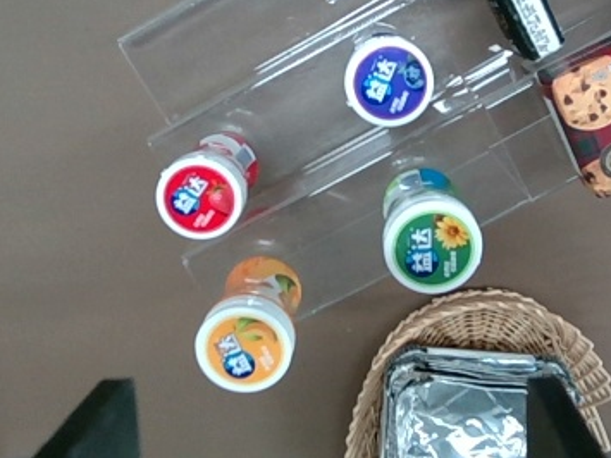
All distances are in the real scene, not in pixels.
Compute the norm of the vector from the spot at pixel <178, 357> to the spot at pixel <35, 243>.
Approx. 163 mm

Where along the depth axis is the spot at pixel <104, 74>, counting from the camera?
Approx. 588 mm

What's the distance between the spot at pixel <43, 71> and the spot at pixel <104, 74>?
Approx. 49 mm

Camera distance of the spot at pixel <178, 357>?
Approx. 667 mm

